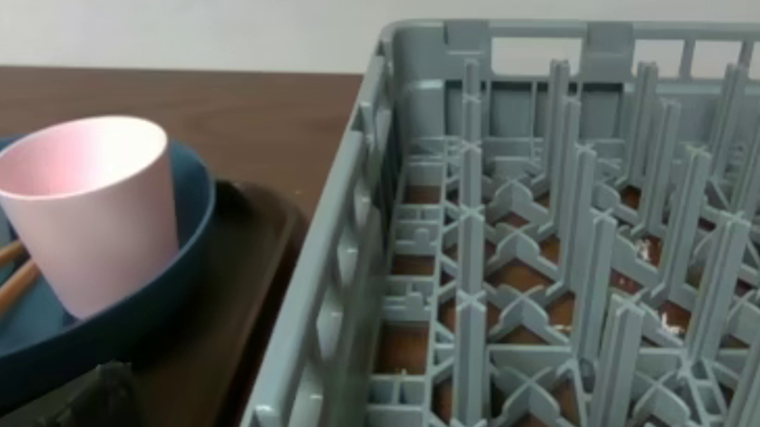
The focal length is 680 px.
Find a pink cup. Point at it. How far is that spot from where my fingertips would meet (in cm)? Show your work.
Where the fingertips would meet: at (454, 420), depth ≈ 9.5 cm
Pink cup: at (117, 228), depth ≈ 29.7 cm
Forward = object depth - fingertip depth = 29.7 - 9.5 = 20.2 cm
Right of the fingertips ≈ -14.9 cm
Down from the fingertips ≈ -1.0 cm
Straight-line distance = sqrt(forward^2 + right^2 + down^2) = sqrt(20.2^2 + (-14.9)^2 + (-1.0)^2) = 25.1 cm
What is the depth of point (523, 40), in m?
0.477
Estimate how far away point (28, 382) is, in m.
0.269
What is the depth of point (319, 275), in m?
0.227
